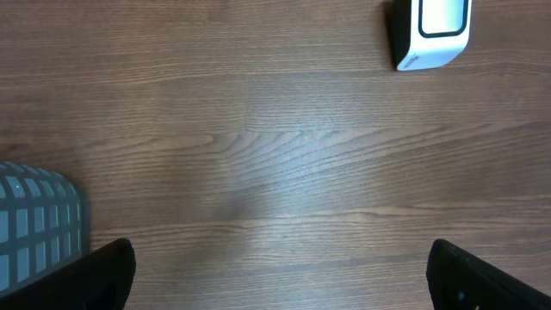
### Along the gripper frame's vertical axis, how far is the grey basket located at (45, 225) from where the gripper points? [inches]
The gripper should go 4.5 in down.

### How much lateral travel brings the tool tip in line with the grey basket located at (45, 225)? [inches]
About 9.2 in left.

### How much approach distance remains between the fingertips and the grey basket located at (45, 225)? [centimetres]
Roughly 15.0 cm ahead of the tips.

